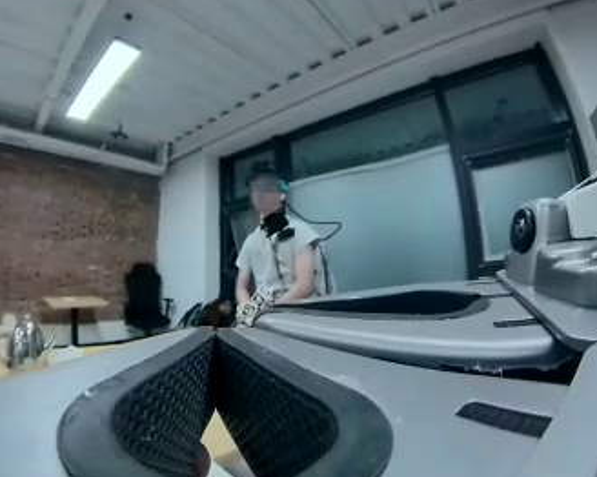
Estimate the camera's range to pixel (204,246). [feet] Leave out the unit. 10.1
Estimate the camera's range to pixel (70,90). [feet] Leave out the unit. 5.8
Estimate the camera's range to pixel (283,4). [feet] Leave out the unit. 4.8
Estimate the camera's range to pixel (384,272). [feet] Leave out the unit. 7.9
